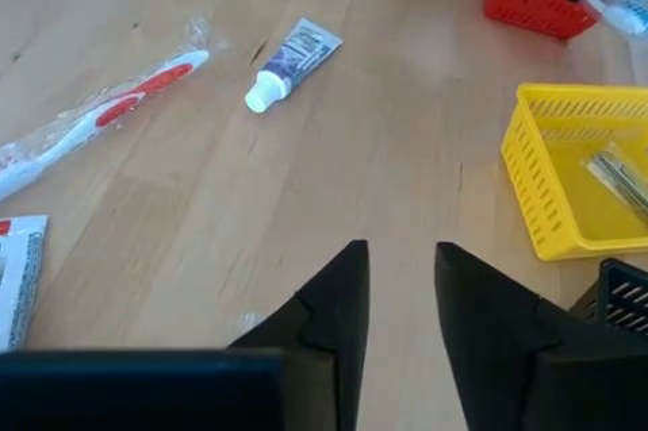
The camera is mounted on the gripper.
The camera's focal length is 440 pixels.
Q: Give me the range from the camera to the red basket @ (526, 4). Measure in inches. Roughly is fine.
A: approx. 15in
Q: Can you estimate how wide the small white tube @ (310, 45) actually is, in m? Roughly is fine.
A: approx. 0.03m
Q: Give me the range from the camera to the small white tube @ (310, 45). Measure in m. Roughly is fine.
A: approx. 0.33m
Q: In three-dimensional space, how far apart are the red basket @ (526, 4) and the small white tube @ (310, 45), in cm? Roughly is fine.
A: approx. 19cm
